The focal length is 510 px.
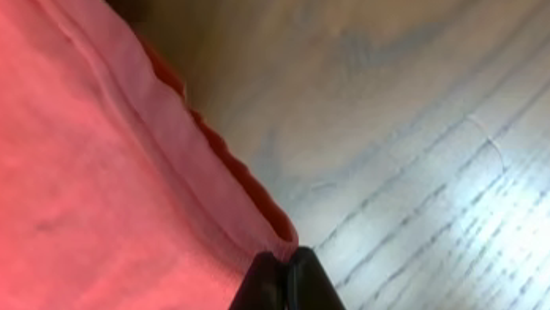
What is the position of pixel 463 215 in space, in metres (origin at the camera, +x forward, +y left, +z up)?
(0.238, -0.087, -0.028)

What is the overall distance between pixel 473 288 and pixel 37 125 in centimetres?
21.8

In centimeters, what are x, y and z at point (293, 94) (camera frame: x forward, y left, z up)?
(22.7, -0.8, 2.7)

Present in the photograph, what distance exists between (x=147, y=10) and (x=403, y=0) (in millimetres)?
110

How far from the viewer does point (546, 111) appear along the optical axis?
218mm

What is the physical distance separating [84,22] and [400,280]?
18.6cm

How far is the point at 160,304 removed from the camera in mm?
264

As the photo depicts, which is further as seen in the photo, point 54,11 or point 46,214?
point 46,214

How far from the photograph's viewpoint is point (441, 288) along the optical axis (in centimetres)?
25.1

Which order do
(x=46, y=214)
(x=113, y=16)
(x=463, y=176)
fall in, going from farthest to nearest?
(x=46, y=214)
(x=463, y=176)
(x=113, y=16)

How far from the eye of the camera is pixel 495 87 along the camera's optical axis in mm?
217

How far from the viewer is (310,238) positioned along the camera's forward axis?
24.9cm

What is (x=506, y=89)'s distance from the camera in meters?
0.217

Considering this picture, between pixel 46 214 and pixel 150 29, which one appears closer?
pixel 150 29

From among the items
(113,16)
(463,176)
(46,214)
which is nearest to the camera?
(113,16)

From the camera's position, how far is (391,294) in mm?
255

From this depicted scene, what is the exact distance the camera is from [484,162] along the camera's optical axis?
0.229 metres

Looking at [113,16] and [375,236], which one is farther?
[375,236]

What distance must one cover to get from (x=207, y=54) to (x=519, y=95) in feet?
0.447

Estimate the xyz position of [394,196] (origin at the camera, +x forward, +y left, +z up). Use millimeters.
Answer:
(238, -55, -19)

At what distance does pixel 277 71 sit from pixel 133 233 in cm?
10.4

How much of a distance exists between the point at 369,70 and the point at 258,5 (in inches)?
2.18

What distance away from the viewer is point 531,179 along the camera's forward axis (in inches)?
9.02
